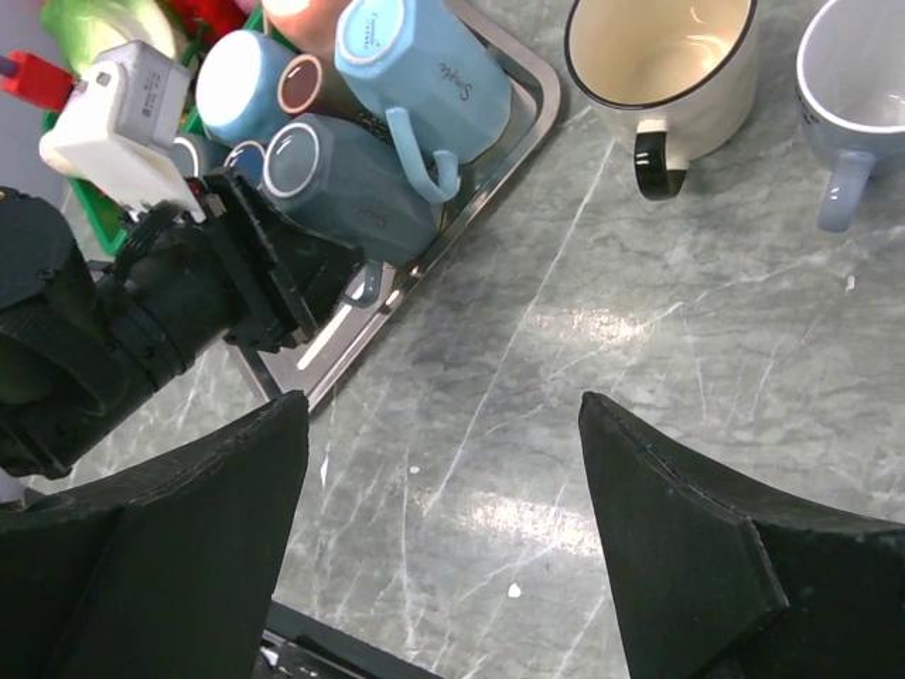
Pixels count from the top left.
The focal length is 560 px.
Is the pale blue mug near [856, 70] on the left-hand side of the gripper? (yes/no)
no
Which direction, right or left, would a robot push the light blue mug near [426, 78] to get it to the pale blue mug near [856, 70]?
right
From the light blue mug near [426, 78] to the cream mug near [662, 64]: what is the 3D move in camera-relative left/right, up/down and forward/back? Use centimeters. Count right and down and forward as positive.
[14.4, -1.6, 1.5]
